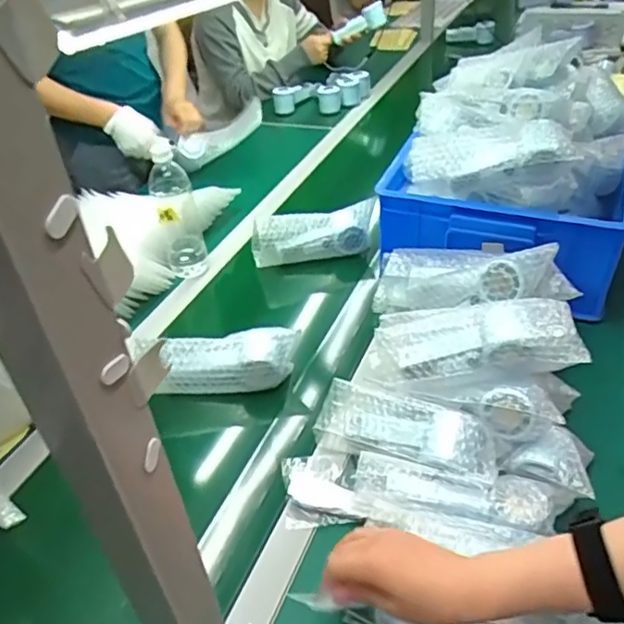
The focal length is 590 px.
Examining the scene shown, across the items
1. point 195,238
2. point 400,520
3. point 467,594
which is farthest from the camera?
point 195,238

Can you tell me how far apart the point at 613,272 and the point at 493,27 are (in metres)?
1.229

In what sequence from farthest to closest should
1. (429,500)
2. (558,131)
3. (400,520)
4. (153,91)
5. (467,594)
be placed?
(153,91), (558,131), (429,500), (400,520), (467,594)

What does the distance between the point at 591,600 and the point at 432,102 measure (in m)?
0.705

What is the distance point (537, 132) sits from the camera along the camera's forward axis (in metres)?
0.769

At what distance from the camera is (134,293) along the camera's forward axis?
92.7cm

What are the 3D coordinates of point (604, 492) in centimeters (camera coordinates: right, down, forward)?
(32.4, 20.0, 65.6)

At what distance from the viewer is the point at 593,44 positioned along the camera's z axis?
4.798 ft

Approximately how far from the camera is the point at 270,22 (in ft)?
5.574

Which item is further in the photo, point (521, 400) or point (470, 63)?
point (470, 63)

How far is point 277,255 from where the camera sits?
3.257 feet

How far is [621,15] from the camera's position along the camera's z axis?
1.647m

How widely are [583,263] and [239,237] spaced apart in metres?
0.529

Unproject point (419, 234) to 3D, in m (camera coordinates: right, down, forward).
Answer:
(0.158, -0.113, 0.864)

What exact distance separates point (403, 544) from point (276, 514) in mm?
220

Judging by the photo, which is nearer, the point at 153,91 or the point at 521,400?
the point at 521,400

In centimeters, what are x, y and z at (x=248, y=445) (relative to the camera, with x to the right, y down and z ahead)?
(-11.6, 24.4, 107.8)

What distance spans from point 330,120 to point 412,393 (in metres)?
1.030

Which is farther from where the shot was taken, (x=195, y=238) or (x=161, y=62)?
(x=161, y=62)

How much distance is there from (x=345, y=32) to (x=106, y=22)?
1.027 meters

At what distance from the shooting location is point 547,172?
77.1 cm

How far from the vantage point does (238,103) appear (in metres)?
1.644

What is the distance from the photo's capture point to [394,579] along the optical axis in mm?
429
